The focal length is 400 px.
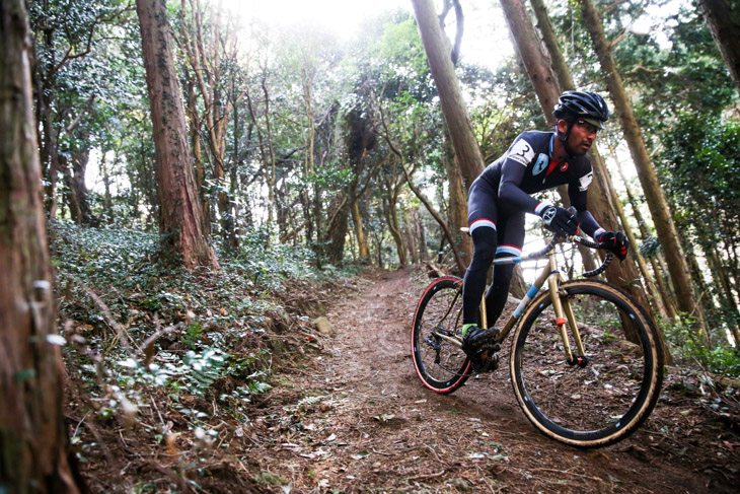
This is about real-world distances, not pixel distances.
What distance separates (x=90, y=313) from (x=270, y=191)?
9146 millimetres

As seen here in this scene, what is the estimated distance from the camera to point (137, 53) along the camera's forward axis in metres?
10.3

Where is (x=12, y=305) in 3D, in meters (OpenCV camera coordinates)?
(-0.83, 0.14, 0.92)

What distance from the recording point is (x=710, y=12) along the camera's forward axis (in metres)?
4.50

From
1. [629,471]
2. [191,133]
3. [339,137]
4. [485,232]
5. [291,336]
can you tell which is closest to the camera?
[629,471]

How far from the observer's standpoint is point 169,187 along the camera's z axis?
5734 mm

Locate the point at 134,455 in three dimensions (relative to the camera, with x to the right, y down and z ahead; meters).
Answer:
(-1.08, 0.96, 1.82)

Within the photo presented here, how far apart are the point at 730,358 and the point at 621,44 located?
41.1ft

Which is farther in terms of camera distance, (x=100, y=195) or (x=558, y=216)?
(x=100, y=195)

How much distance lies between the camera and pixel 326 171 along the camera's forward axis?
13266 millimetres

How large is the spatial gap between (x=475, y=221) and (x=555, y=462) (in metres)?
1.68

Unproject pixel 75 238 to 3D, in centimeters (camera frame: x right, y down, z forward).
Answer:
(-543, -15, 732)

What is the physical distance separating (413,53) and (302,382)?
1455 centimetres

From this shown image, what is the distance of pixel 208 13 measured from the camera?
42.6 ft

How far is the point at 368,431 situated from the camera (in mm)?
2768

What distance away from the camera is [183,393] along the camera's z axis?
2637mm

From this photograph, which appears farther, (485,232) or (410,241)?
(410,241)

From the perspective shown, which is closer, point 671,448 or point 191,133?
point 671,448

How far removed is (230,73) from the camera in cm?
1041

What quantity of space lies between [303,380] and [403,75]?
1417 centimetres

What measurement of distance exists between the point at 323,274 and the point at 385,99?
8184mm

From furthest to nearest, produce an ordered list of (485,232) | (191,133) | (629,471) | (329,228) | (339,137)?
(339,137) > (329,228) > (191,133) > (485,232) > (629,471)

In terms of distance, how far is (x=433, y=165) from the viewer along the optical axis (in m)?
18.1
